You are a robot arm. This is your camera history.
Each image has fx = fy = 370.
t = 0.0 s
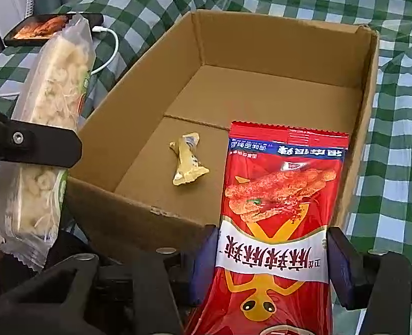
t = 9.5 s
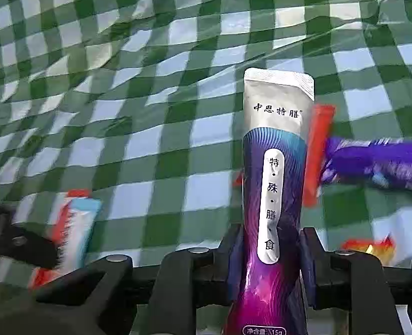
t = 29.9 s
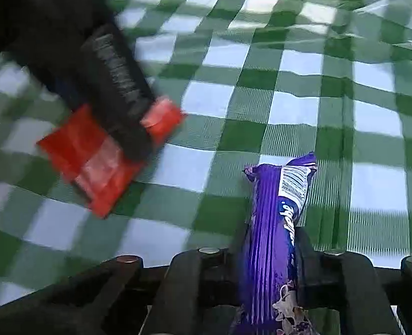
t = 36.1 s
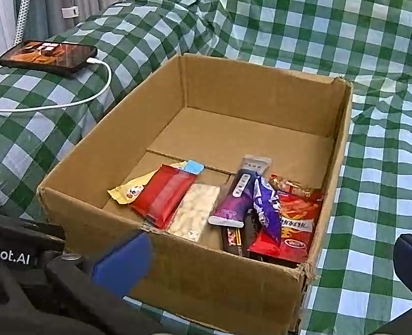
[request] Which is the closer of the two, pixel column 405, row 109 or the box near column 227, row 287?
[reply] the box near column 227, row 287
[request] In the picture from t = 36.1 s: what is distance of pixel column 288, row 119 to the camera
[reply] about 0.580 metres
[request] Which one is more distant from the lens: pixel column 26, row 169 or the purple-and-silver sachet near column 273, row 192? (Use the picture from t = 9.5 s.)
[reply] pixel column 26, row 169
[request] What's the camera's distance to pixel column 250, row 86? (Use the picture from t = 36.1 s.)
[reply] about 0.574 metres
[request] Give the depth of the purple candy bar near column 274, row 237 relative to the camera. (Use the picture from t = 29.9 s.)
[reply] about 0.124 metres
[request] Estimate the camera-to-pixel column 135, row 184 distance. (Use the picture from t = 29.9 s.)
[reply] about 0.220 metres
